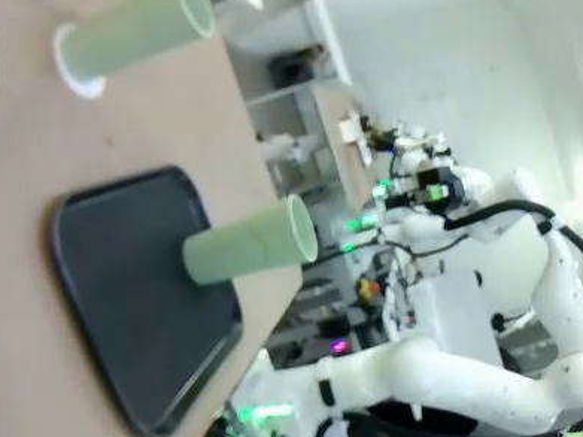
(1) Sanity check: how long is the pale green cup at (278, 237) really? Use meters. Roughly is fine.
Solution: I make the pale green cup at (278, 237) about 0.18 meters.
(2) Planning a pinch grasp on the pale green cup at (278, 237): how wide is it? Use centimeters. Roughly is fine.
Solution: Best guess: 7 centimeters.
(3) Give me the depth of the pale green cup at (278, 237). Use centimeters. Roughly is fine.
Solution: Roughly 65 centimeters.
